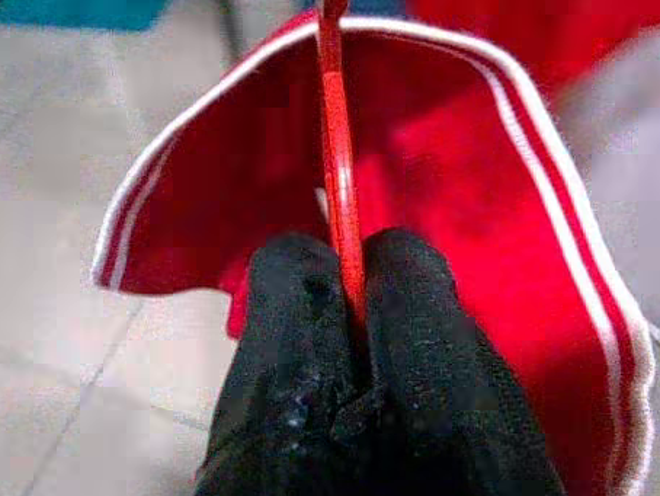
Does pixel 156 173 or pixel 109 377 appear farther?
pixel 109 377

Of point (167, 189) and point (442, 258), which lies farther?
point (167, 189)

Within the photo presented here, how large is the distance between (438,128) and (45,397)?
912mm

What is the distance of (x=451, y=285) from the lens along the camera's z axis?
7.7cm

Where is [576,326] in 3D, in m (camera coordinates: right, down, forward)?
(0.043, 0.014, 0.104)

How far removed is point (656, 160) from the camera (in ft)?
2.167

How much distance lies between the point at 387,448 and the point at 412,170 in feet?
0.263

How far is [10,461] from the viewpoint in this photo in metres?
0.830

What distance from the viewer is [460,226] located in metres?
0.127

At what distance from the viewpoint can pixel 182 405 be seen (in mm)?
860

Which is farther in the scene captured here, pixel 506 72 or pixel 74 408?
pixel 74 408

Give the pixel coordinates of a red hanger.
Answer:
[333, 92]

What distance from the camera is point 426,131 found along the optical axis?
0.402 feet

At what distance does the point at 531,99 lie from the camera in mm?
105

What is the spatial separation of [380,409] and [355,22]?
0.068m

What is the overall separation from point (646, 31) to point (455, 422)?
0.538 meters

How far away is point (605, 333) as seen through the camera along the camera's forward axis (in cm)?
10.0

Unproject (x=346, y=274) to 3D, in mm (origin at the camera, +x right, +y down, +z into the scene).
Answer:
(2, 3, 81)
